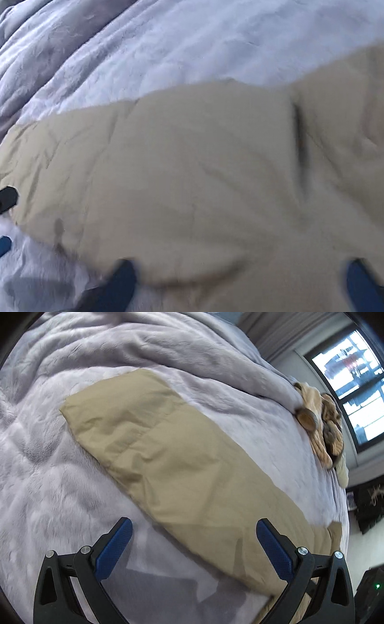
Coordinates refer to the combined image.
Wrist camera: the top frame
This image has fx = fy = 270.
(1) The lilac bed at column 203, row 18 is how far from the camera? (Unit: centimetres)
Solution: About 33 centimetres.
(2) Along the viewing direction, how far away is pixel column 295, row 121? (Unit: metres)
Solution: About 0.16 metres.
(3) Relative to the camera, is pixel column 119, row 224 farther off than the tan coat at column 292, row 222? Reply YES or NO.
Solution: YES.
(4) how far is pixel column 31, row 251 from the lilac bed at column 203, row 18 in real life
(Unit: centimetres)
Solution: About 34 centimetres.
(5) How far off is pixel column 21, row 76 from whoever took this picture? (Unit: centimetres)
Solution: About 41 centimetres.
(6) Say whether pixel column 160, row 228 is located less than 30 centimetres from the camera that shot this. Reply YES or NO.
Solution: YES.
